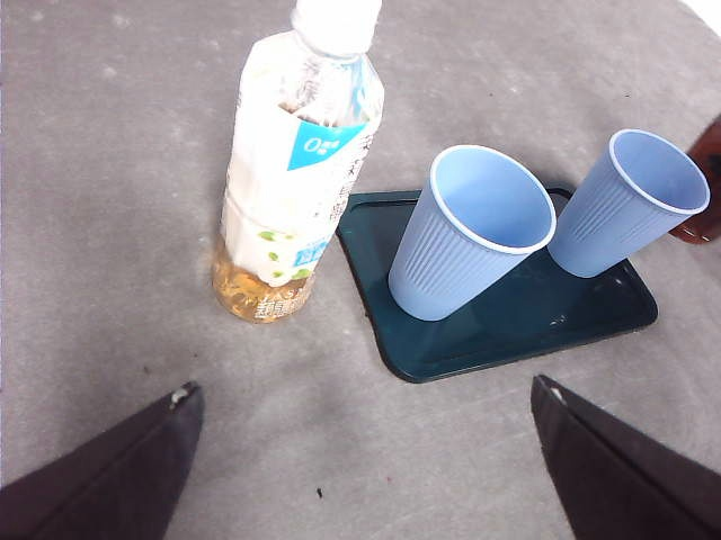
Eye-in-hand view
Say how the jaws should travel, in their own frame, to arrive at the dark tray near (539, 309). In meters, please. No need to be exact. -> 0.13 meters right / 0.10 meters down / 0.27 meters forward.
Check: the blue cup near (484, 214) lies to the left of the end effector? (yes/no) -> No.
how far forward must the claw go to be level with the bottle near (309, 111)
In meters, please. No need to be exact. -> About 0.11 meters.
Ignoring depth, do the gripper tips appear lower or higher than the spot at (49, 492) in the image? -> Higher.
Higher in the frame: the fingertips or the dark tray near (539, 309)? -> The dark tray near (539, 309).
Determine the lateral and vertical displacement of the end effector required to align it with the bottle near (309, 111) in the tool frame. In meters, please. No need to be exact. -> 0.02 meters left / 0.06 meters up.
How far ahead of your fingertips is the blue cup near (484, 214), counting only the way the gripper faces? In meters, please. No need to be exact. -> About 0.24 meters.
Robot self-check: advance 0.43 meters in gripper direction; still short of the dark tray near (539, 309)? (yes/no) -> No.
